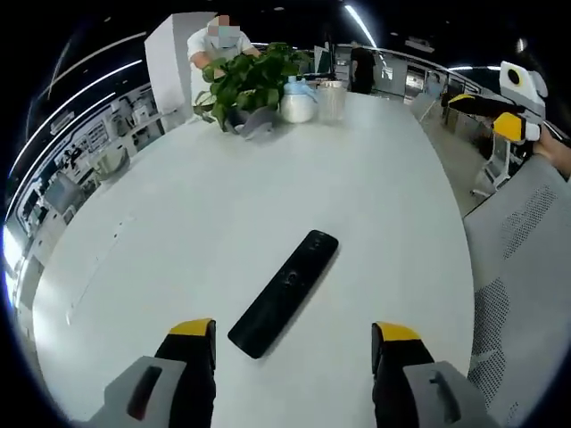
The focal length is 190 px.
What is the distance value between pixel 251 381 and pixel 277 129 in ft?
1.856

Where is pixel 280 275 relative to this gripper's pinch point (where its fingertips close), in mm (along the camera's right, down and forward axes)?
(-13, -4, 63)

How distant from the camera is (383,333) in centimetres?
8.3

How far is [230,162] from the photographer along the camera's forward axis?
14.78 inches

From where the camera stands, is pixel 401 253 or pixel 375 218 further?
pixel 375 218

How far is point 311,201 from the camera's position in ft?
0.896

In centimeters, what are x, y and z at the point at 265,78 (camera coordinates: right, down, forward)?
(-8.3, -41.6, 38.8)

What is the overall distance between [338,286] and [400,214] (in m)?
0.151

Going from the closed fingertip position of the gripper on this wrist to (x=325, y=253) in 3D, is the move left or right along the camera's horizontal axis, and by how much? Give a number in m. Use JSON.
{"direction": "right", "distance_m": 0.035}

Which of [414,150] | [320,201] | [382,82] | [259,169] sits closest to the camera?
[320,201]

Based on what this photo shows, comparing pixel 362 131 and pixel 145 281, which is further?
pixel 362 131

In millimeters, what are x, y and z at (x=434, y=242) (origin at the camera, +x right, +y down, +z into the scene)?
(194, 16, 212)

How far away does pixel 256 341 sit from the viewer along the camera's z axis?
0.474 ft

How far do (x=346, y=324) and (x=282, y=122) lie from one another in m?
0.587

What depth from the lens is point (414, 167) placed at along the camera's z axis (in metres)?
0.339

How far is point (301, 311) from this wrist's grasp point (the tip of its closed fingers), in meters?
0.056

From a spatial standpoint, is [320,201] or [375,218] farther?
[320,201]

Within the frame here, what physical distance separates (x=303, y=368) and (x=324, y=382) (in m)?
0.024

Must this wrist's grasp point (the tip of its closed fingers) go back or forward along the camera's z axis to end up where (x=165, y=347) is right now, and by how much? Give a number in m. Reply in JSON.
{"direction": "back", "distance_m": 0.063}

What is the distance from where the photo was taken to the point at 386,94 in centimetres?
430.7

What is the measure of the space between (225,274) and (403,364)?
0.639 ft

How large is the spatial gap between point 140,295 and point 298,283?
0.711ft

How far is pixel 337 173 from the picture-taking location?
320mm

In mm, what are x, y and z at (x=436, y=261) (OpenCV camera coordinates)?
(183, 40, 192)

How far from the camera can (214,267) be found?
209mm

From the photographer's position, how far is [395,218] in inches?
9.60

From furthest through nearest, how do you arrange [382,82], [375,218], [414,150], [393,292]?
[382,82] > [414,150] > [375,218] > [393,292]
